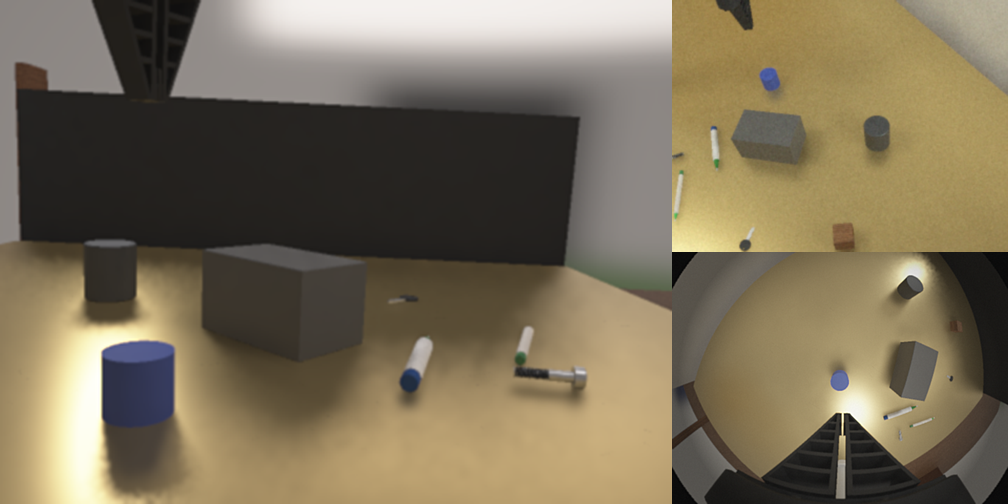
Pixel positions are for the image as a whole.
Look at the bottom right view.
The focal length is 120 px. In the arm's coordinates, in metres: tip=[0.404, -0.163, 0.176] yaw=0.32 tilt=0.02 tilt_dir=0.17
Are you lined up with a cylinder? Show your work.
Cylinder: pixel (839, 380)
Going straight down, the gripper lands at: (841, 382)
Gap right in the image ≈ -0.005 m
Gap up in the image ≈ 0.005 m
Image right, in the arm's axes = (cos(yaw), sin(yaw)) = (cos(0.32), sin(0.32)) = (0.949, 0.315)
Image up, in the arm's axes = (-sin(yaw), cos(yaw)) = (-0.315, 0.949)
Move = gap right * image right + gap up * image up = -0.005 * (0.949, 0.315) + 0.005 * (-0.315, 0.949) = (-0.006, 0.003) m
Target = tip + move = (0.404, -0.163) + (-0.006, 0.003) = (0.398, -0.160) m
Distance to move = sqrt((-0.006)^2 + 0.003^2) = 0.007 m
Lined up (within 0.02 m)? 0.007 < 0.02, so yes
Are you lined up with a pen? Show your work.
Pen: pixel (920, 422)
Going straight down, the gripper lands at: (841, 382)
Gap right in the image ≈ 0.265 m
Gap up in the image ≈ -0.146 m
Image right, in the arm's axes = (cos(yaw), sin(yaw)) = (cos(0.32), sin(0.32)) = (0.949, 0.315)
Image up, in the arm's axes = (-sin(yaw), cos(yaw)) = (-0.315, 0.949)
Move = gap right * image right + gap up * image up = 0.265 * (0.949, 0.315) + (-0.146) * (-0.315, 0.949) = (0.297, -0.055) m
Target = tip + move = (0.404, -0.163) + (0.297, -0.055) = (0.701, -0.218) m
Distance to move = sqrt(0.297^2 + (-0.055)^2) = 0.302 m
Lined up (within 0.02 m)? 0.302 >= 0.02, so no
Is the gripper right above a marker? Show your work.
Marker: pixel (898, 413)
Going straight down, the gripper lands at: (841, 382)
Gap right in the image ≈ 0.160 m
Gap up in the image ≈ -0.093 m
Image right, in the arm's axes = (cos(yaw), sin(yaw)) = (cos(0.32), sin(0.32)) = (0.949, 0.315)
Image up, in the arm's axes = (-sin(yaw), cos(yaw)) = (-0.315, 0.949)
Move = gap right * image right + gap up * image up = 0.160 * (0.949, 0.315) + (-0.093) * (-0.315, 0.949) = (0.181, -0.038) m
Target = tip + move = (0.404, -0.163) + (0.181, -0.038) = (0.585, -0.201) m
Distance to move = sqrt(0.181^2 + (-0.038)^2) = 0.185 m
Lined up (within 0.02 m)? 0.185 >= 0.02, so no
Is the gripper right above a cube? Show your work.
Cube: pixel (956, 326)
Going straight down, the gripper lands at: (841, 382)
Gap right in the image ≈ 0.352 m
Gap up in the image ≈ 0.176 m
Image right, in the arm's axes = (cos(yaw), sin(yaw)) = (cos(0.32), sin(0.32)) = (0.949, 0.315)
Image up, in the arm's axes = (-sin(yaw), cos(yaw)) = (-0.315, 0.949)
Move = gap right * image right + gap up * image up = 0.352 * (0.949, 0.315) + 0.176 * (-0.315, 0.949) = (0.279, 0.278) m
Target = tip + move = (0.404, -0.163) + (0.279, 0.278) = (0.683, 0.115) m
Distance to move = sqrt(0.279^2 + 0.278^2) = 0.394 m
Lined up (within 0.02 m)? 0.394 >= 0.02, so no
